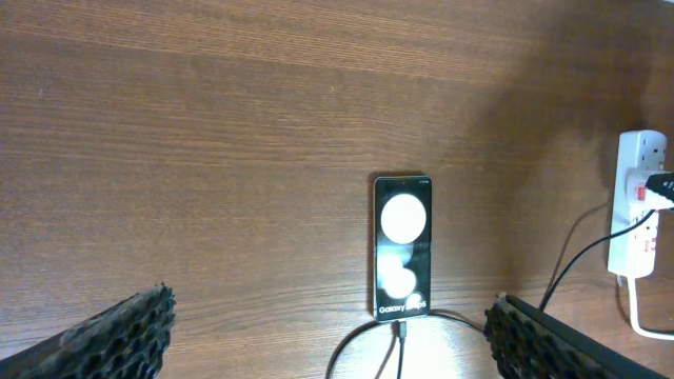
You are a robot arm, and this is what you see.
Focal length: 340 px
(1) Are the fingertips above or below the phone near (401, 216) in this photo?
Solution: below
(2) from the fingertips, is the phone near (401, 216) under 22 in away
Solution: yes
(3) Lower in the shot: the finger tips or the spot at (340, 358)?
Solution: the spot at (340, 358)
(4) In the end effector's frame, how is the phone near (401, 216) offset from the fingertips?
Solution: right by 2.8 in, down by 4.8 in, forward by 10.3 in
